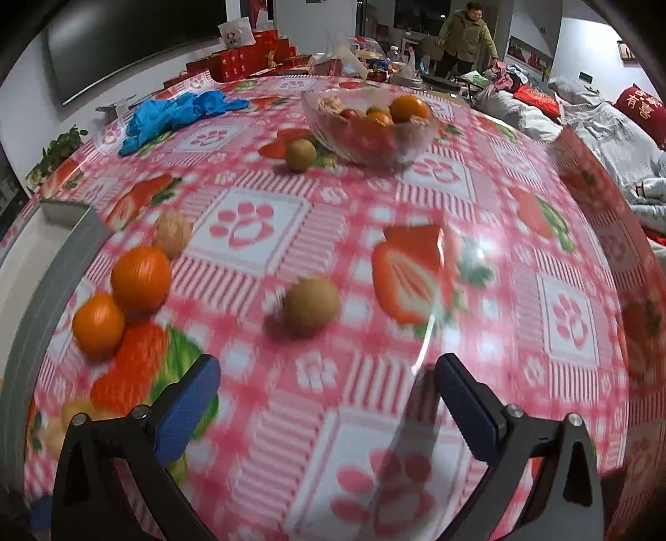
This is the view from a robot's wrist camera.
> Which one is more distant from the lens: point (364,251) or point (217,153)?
point (217,153)
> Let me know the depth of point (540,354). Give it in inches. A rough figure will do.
approximately 4 inches
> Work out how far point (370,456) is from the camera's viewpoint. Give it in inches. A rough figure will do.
approximately 4 inches
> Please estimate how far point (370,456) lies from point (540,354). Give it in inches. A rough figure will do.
approximately 5 inches
